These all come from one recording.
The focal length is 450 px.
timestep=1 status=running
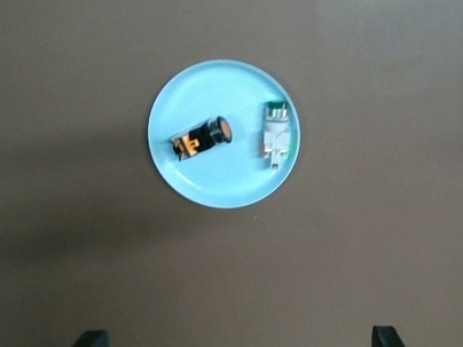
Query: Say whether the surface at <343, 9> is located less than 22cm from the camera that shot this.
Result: No.
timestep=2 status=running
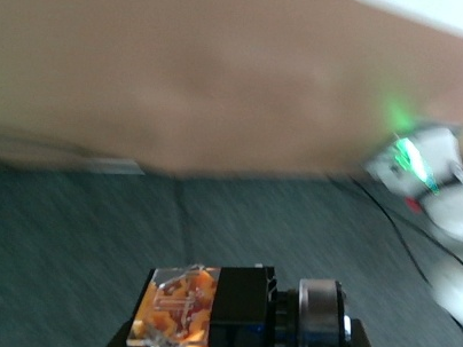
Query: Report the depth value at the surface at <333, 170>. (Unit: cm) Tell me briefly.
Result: Around 111.4cm.
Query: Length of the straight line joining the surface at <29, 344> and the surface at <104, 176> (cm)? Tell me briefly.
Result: I'd say 30.7cm.
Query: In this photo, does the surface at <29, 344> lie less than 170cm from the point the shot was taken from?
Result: Yes.
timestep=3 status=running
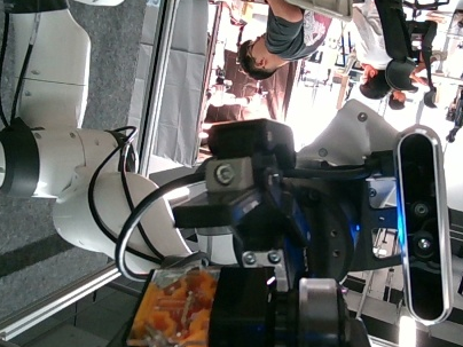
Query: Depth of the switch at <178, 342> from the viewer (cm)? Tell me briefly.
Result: That's 13.1cm.
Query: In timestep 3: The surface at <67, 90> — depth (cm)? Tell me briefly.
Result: Roughly 61.8cm from the viewpoint.
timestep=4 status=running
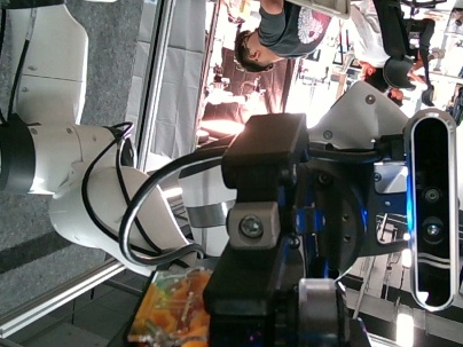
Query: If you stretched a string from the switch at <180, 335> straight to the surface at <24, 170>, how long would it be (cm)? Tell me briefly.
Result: ~45.5cm
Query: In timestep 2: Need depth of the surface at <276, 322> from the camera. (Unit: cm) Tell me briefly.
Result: The depth is 13.1cm.
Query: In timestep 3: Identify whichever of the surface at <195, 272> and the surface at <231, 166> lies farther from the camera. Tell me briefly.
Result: That's the surface at <231, 166>.
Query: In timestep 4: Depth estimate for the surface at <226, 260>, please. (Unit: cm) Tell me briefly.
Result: Roughly 14.9cm.
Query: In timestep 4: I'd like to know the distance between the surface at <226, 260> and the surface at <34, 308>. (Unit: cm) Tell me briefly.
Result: approx 118.4cm
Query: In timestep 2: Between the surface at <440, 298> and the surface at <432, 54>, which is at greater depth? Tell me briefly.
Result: The surface at <440, 298> sits farther back.
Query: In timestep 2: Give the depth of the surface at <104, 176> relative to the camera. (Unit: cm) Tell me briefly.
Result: It's roughly 86.3cm from the lens.
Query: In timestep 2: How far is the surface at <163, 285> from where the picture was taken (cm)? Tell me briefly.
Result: It's about 14.8cm away.
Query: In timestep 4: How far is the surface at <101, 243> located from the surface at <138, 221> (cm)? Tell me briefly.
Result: It comes to 7.1cm.
